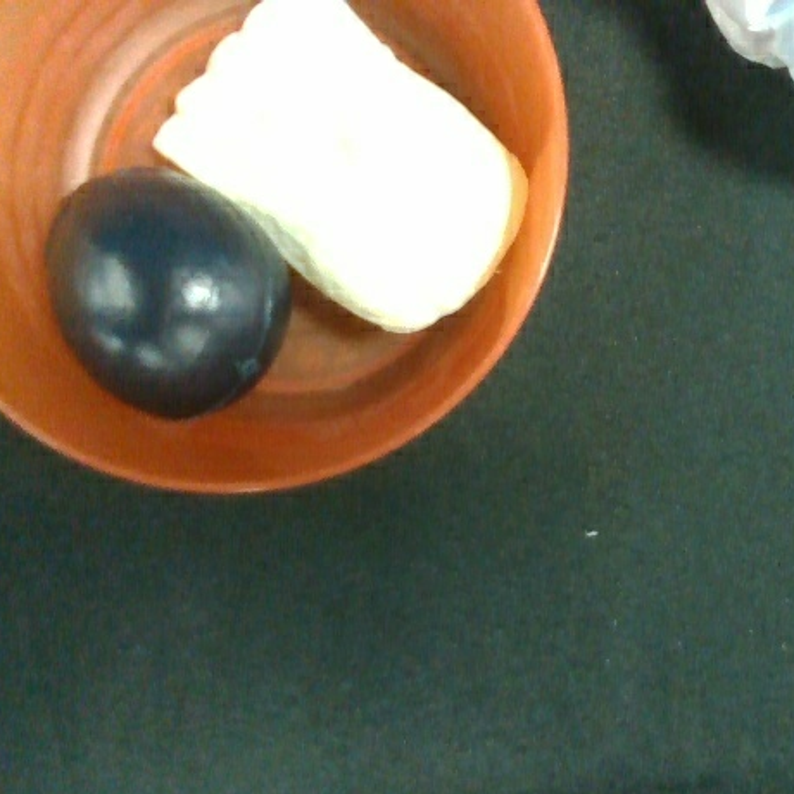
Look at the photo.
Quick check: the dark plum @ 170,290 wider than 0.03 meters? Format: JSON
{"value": true}
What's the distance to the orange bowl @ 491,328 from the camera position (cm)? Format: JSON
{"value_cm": 19.2}
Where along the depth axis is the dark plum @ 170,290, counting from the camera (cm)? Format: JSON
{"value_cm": 19.0}
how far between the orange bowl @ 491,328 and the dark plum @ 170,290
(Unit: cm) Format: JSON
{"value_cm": 5.8}
